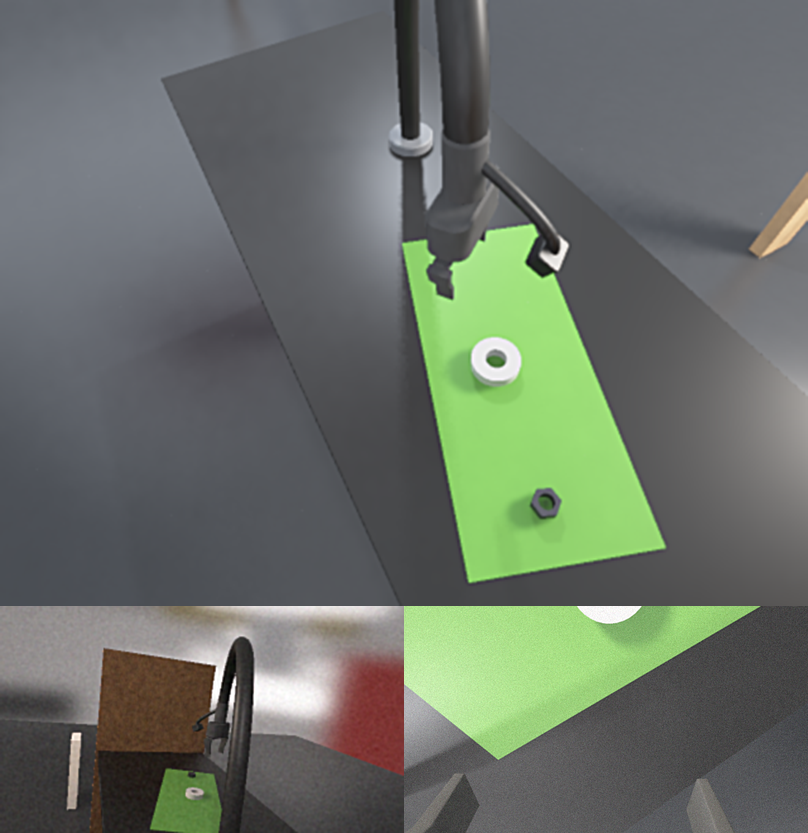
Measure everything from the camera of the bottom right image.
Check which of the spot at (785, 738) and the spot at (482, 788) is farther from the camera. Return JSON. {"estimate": "spot at (785, 738)"}
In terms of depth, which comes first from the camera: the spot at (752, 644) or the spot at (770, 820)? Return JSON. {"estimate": "spot at (752, 644)"}
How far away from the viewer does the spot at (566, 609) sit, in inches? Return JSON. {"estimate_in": 9.5}
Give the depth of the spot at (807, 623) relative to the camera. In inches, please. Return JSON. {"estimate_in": 9.5}
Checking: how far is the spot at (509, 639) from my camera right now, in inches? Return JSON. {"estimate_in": 10.2}
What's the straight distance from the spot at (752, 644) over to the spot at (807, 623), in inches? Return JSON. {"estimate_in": 2.0}
